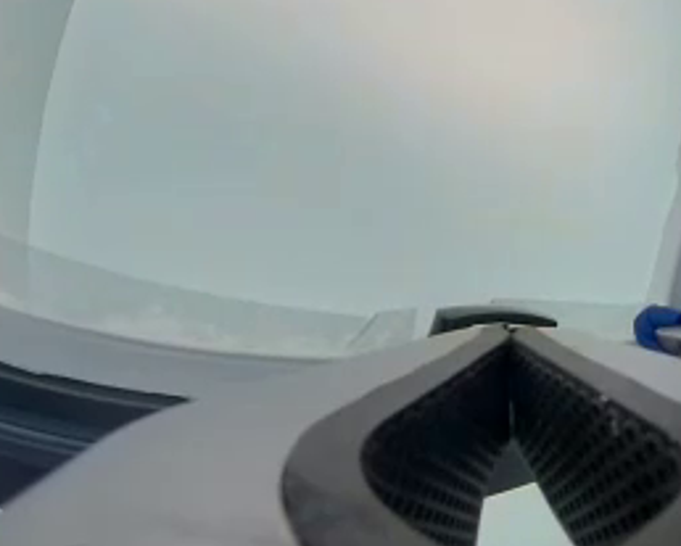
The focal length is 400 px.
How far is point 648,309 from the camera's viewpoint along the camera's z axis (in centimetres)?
40.7

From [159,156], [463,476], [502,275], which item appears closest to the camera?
[463,476]

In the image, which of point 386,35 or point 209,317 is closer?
point 386,35

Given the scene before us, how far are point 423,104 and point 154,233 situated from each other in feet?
0.672

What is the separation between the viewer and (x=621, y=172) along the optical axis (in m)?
0.345

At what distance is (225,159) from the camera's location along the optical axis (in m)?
0.266

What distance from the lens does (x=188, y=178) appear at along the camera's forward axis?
10.49 inches

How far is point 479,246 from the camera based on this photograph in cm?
33.3

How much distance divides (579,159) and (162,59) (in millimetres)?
356

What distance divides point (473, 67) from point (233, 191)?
199mm

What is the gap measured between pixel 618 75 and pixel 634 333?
0.321 meters

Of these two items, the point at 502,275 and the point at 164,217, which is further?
the point at 502,275

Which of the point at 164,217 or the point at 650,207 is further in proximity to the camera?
the point at 650,207

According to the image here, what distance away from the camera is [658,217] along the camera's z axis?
1.263 ft

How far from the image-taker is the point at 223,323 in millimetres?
308

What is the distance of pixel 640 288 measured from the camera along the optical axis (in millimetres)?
418

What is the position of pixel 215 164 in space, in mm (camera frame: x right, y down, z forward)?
(-83, -65, 266)

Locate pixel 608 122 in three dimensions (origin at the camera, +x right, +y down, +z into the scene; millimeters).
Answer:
(264, -141, 318)

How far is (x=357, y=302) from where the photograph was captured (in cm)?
32.6

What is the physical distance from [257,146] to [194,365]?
0.495ft

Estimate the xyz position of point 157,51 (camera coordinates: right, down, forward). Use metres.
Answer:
(-0.123, -0.123, 0.232)

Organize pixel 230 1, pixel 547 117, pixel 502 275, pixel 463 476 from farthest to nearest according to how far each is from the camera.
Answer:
pixel 502 275 > pixel 547 117 > pixel 230 1 > pixel 463 476

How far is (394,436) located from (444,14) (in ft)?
0.937
